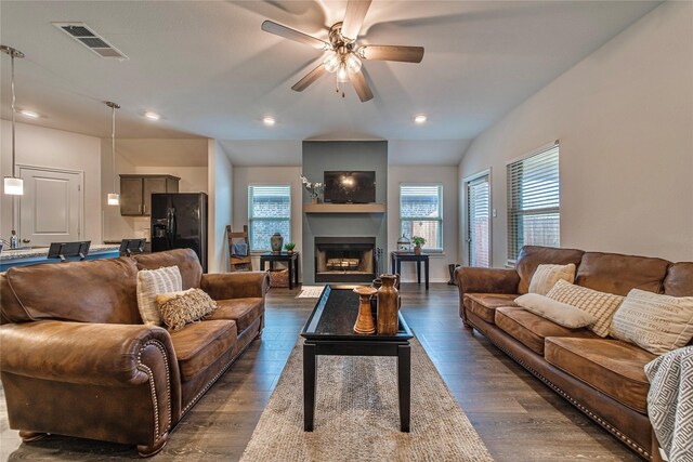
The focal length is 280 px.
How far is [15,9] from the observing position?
2.06 meters

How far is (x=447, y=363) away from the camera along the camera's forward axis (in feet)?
7.79

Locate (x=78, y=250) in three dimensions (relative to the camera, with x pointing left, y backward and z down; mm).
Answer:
(3043, -3182, 221)

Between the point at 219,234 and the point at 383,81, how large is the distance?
154 inches

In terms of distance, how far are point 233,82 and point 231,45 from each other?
71 cm

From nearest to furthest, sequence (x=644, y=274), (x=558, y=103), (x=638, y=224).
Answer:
(x=644, y=274) < (x=638, y=224) < (x=558, y=103)

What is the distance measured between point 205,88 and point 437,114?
10.0 ft

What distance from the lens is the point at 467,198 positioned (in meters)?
5.43

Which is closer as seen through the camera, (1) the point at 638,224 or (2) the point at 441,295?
(1) the point at 638,224

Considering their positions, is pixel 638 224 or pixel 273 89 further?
pixel 273 89

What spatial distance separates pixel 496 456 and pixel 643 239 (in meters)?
2.09

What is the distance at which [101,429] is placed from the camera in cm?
140

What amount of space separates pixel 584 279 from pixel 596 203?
2.76ft

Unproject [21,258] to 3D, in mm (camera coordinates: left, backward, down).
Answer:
(3134, -2699, 261)

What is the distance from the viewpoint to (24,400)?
1.45 metres

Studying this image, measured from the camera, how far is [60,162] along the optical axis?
470cm

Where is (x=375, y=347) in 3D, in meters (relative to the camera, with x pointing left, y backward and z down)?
(-0.16, -1.57, 0.66)

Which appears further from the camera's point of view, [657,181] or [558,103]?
[558,103]

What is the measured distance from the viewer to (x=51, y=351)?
1.32m

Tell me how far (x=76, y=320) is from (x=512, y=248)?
460cm

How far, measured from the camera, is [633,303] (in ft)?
5.66

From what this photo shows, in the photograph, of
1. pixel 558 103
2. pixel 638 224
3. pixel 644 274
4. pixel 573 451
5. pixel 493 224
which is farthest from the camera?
pixel 493 224

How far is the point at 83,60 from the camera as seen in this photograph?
2.70 m
